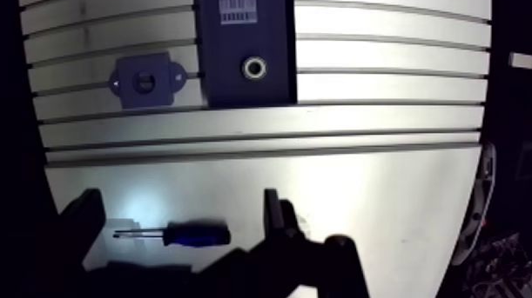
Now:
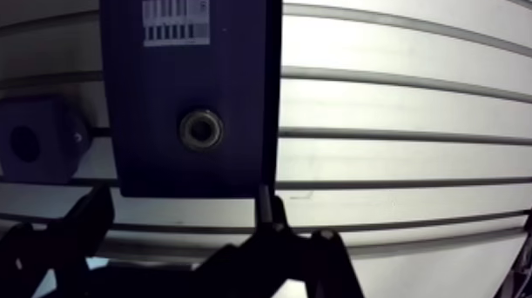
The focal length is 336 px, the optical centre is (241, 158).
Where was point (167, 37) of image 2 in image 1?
[234, 19]
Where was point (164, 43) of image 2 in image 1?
[232, 22]
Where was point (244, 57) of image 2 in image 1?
[276, 29]
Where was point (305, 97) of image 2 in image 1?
[310, 50]
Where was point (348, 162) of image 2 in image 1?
[339, 88]
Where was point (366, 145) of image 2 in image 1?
[348, 77]
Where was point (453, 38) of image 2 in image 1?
[395, 11]
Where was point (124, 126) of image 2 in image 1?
[209, 69]
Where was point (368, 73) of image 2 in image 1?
[345, 35]
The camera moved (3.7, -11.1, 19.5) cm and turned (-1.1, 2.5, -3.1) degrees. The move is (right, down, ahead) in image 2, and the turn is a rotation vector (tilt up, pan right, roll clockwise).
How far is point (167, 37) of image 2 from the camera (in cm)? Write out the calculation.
In image 1: (234, 19)
Lens distortion: too large to triangulate
Estimated depth ≈ 23.2 cm
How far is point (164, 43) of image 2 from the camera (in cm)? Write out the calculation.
In image 1: (232, 22)
Lens distortion: too large to triangulate
Estimated depth ≈ 23.4 cm
